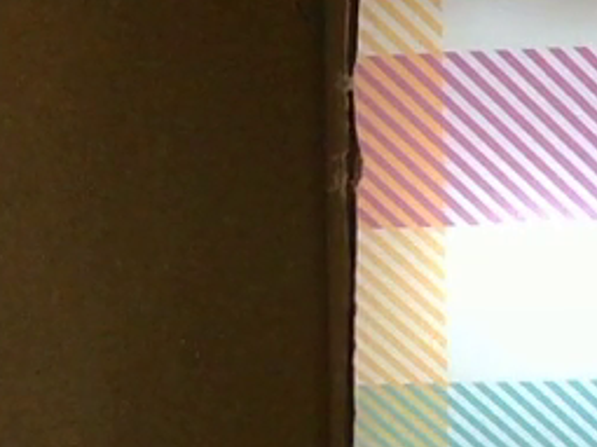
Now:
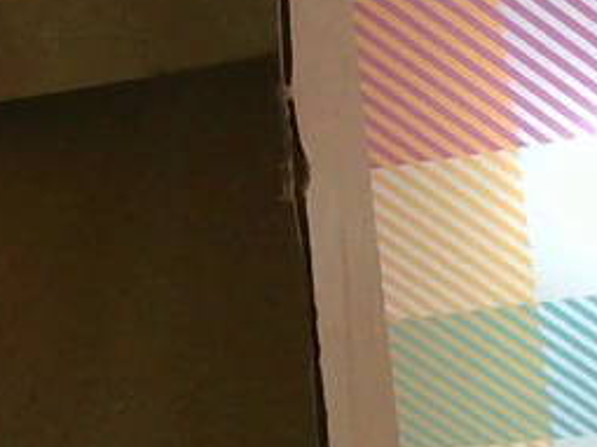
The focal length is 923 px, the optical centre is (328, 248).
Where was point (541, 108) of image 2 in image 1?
[473, 190]
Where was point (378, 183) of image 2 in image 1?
hidden
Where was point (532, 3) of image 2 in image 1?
[475, 87]
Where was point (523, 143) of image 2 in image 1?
[450, 222]
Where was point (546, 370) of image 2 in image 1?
out of view
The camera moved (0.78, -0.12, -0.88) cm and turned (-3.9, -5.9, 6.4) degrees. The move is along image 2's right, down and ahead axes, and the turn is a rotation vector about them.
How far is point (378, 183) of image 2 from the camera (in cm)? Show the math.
Same point in image 1: hidden, so can't triangulate
Depth ≈ 48.5 cm
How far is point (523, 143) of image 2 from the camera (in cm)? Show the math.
Same point in image 1: (450, 222)
Lens distortion: small
Without the rotation = (450, 222) rotated by (3.9, 5.9, -6.4) degrees = (542, 139)
Disparity in x = 542 - 523 = 19 px
Pixels from centre = 542 - 328 = 214 px
Depth = (focal length * move right - pixels from centre * move ahead) / disparity = (923 * 0.78 - 214 * (-0.88)) / 19 = (719.94 - (-188.32)) / 19 = 908.26 / 19 = 47.8 cm
